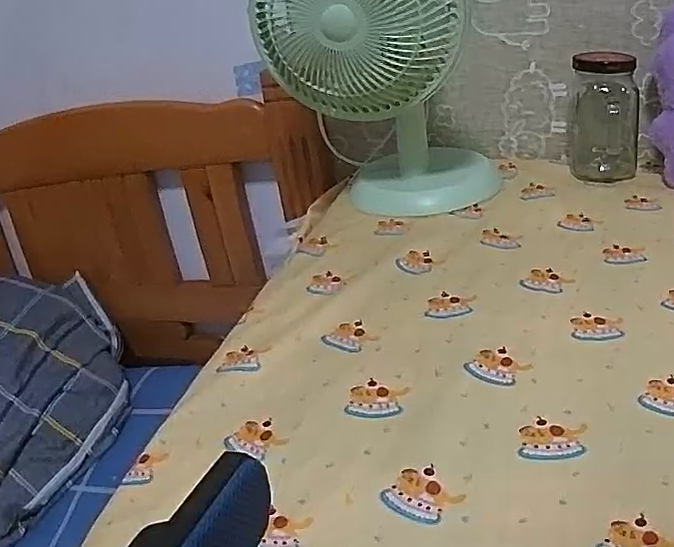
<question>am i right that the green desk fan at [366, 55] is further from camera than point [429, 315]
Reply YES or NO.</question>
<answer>YES.</answer>
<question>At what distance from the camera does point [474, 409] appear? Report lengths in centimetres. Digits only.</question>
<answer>36</answer>
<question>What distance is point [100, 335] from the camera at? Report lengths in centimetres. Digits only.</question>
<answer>99</answer>
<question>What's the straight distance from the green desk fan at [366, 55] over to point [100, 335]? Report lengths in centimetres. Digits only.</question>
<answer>70</answer>
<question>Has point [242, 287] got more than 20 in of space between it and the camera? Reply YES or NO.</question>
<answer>YES.</answer>
